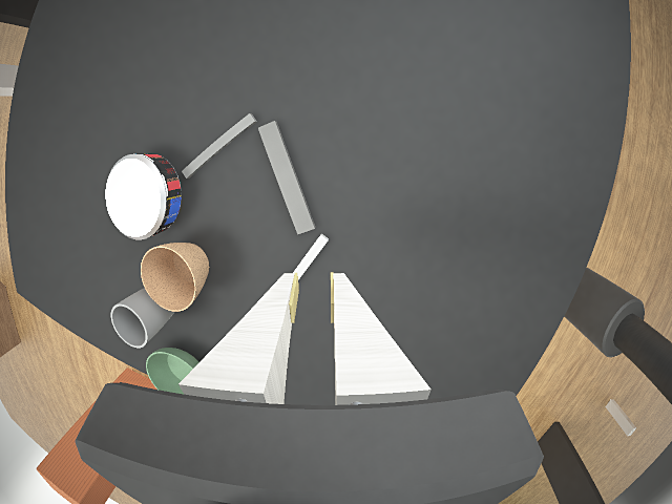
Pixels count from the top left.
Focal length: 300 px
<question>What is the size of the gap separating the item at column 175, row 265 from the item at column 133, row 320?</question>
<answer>9 millimetres</answer>
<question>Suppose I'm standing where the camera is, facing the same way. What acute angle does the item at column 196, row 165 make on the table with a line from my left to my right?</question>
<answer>33°</answer>
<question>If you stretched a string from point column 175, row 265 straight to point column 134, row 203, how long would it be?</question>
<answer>82 millimetres</answer>
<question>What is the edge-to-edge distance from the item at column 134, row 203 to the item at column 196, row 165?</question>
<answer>7 millimetres</answer>
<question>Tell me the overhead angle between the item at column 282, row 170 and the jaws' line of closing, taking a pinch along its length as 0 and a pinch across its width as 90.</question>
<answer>71°</answer>
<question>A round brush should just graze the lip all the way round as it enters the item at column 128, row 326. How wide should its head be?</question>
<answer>46 millimetres</answer>
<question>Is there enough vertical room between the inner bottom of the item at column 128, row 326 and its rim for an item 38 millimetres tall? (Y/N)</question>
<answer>Y</answer>
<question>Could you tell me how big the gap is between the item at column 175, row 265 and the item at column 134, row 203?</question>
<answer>14 millimetres</answer>
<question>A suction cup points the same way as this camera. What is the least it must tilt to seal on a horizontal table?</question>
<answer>18°</answer>
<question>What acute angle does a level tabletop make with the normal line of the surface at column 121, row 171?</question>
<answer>90°</answer>
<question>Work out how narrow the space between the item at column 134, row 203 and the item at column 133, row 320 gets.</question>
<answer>55 millimetres</answer>
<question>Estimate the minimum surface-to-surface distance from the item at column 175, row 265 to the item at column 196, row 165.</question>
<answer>62 millimetres</answer>
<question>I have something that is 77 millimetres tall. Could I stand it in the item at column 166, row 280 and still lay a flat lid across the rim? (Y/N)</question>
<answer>N</answer>
